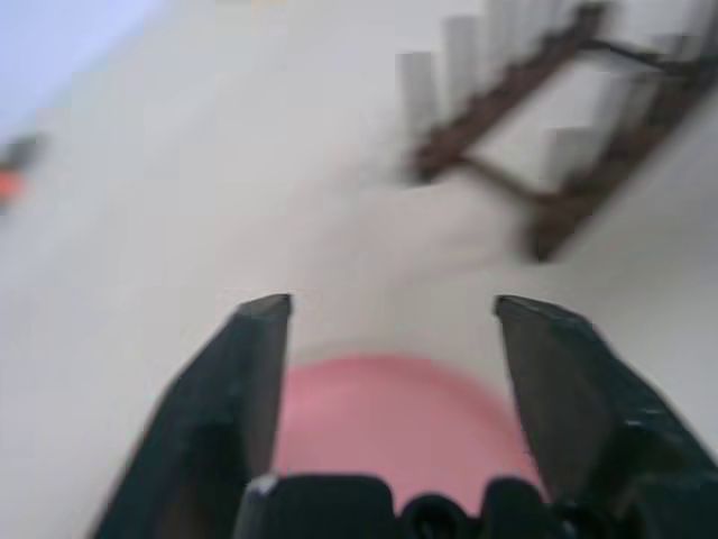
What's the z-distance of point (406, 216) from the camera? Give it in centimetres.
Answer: 30.0
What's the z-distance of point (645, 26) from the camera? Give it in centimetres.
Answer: 34.5
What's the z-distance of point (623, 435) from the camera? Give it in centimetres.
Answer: 6.9
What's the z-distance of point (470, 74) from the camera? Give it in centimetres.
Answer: 35.6
